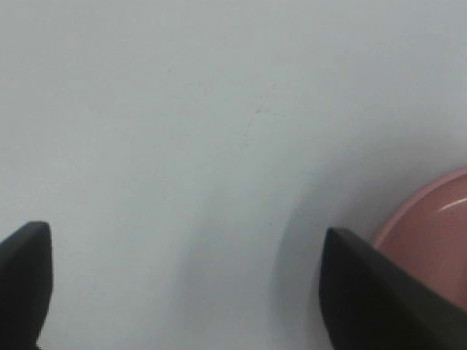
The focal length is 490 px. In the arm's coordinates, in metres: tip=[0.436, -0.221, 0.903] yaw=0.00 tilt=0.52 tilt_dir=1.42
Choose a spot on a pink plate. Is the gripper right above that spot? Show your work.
Pink plate: pixel (449, 228)
Where the gripper would land: (162, 230)
Offset right in the picture ≈ 0.156 m
Offset up in the picture ≈ 0.002 m
Picture right, in the arm's axes = (cos(yaw), sin(yaw)) = (cos(0.00), sin(0.00)) = (1.000, 0.000)
Picture up, in the arm's axes = (-sin(yaw), cos(yaw)) = (0.000, 1.000)
Move = offset right · picture right + offset up · picture up = 0.156 · (1.000, 0.000) + 0.002 · (0.000, 1.000) = (0.156, 0.002) m
Target = tip + move = (0.436, -0.221) + (0.156, 0.002) = (0.592, -0.219) m
Distance to move = √(0.156² + 0.002²) = 0.156 m
Lined up (within 0.02 m)? 0.156 ≥ 0.02, so no
